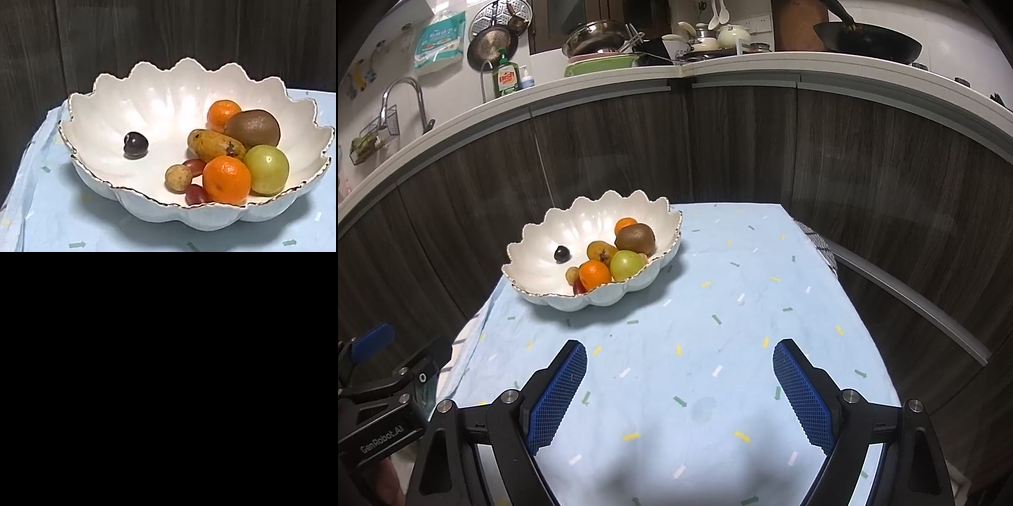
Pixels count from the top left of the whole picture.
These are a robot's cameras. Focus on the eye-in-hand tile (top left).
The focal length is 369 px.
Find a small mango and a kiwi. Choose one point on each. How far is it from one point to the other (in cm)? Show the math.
Small mango: at (215, 144), depth: about 35.9 cm
Kiwi: at (252, 126), depth: about 37.9 cm
Offset in the image plane: about 5.2 cm
Depth offset = 37.9 - 35.9 = 2.0 cm
Straight-line distance = sqrt(offset in the image plane^2 + depth offset^2) = sqrt(5.2^2 + 2.0^2) = 5.6 cm
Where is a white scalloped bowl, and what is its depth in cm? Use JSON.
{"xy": [114, 108], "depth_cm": 44.7}
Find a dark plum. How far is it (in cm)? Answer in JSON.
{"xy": [135, 144], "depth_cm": 40.4}
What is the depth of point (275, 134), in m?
0.381
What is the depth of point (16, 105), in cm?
59.4
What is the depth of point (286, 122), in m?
0.410
